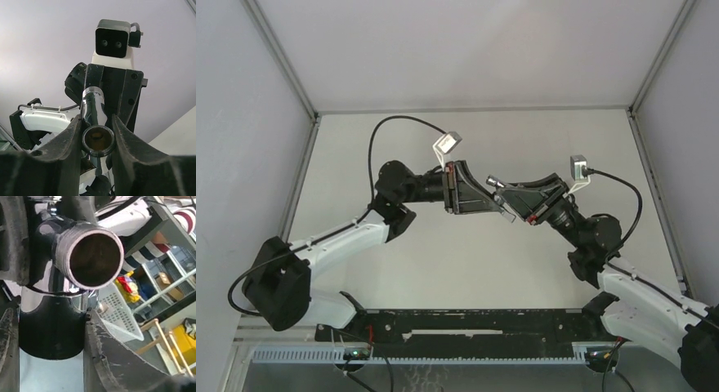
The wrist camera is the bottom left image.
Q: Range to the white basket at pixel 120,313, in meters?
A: Looks like 1.119 meters.
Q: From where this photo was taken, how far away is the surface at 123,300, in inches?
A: The camera is 44.8 inches from the surface at 123,300.
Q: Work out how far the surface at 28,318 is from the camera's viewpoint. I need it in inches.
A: Depth: 5.0 inches.
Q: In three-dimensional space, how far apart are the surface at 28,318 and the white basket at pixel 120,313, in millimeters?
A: My estimate is 999 millimeters.
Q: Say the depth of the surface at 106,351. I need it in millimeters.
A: 95 millimeters or so.
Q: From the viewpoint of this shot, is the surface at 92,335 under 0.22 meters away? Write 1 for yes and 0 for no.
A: 1
